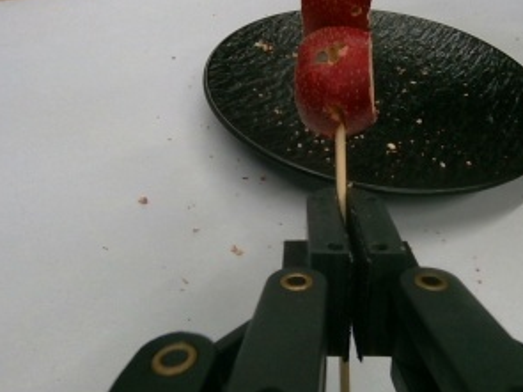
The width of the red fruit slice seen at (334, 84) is 2 centimeters.
